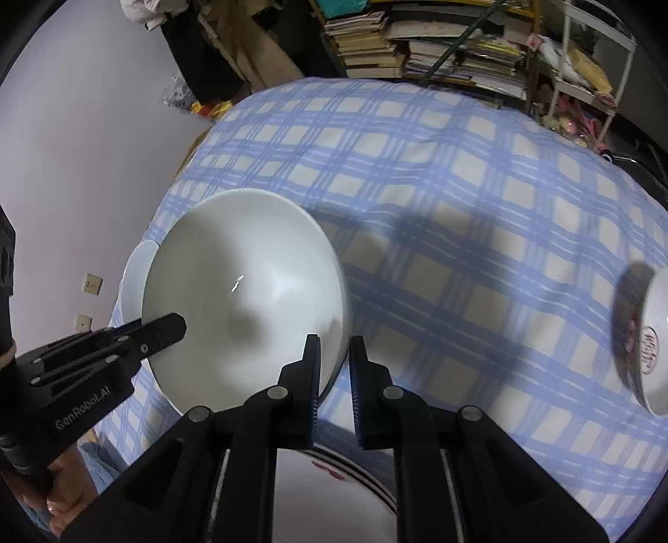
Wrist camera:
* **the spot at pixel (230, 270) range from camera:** 16.9 cm
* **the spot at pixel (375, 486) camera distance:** 12.4 cm
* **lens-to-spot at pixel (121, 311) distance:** 22.9 cm
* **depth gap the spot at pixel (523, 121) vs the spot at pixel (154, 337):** 6.1 cm
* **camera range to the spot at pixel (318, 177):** 23.3 cm
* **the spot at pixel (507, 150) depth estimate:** 17.6 cm
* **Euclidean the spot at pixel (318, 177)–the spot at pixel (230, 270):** 12.5 cm
